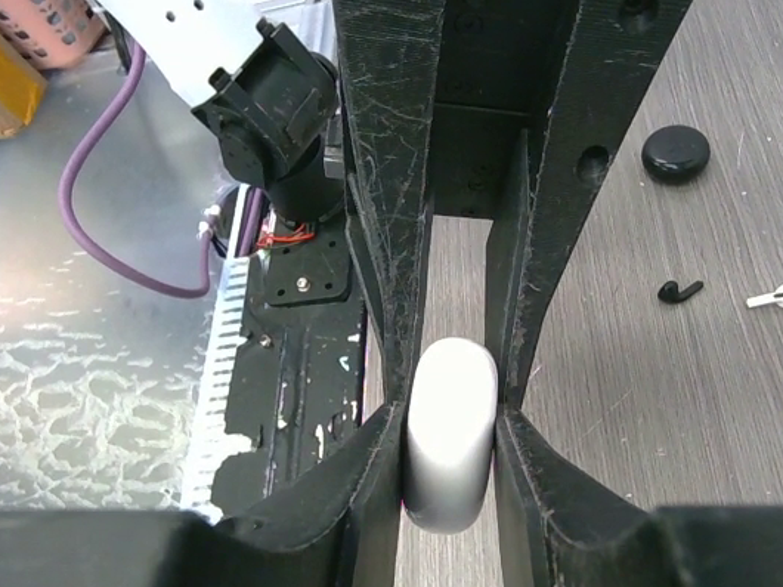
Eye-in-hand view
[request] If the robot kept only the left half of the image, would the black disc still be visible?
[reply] no
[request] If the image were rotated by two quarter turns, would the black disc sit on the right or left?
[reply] left
